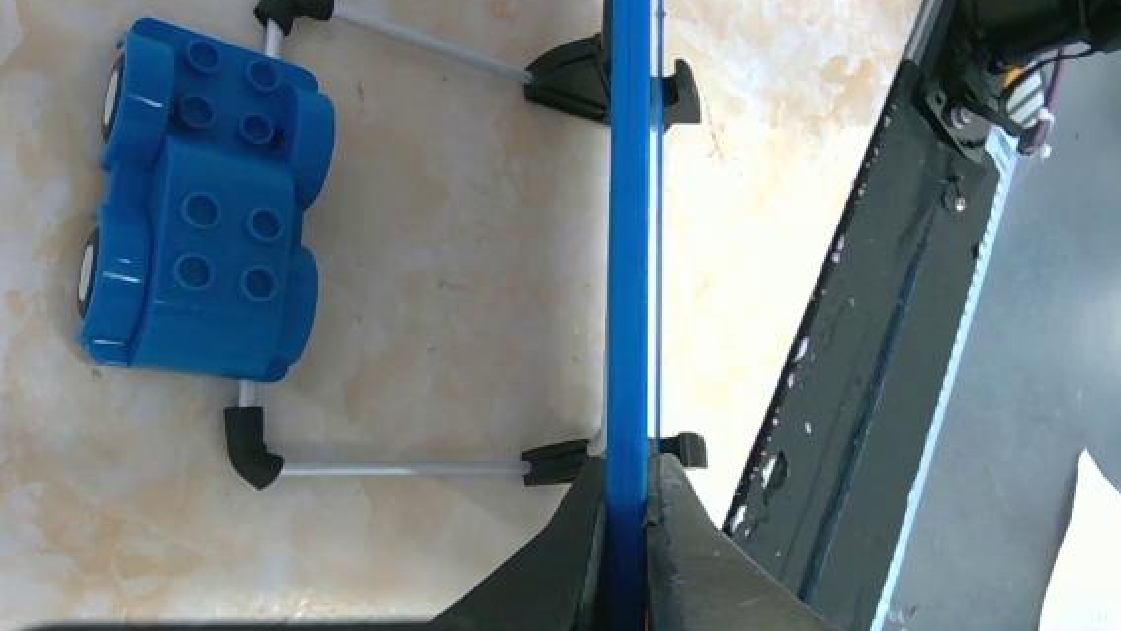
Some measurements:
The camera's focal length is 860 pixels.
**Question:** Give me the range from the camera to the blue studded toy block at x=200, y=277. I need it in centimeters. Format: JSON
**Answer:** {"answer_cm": 21.7}

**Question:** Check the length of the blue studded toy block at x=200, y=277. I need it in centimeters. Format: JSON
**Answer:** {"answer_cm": 9.2}

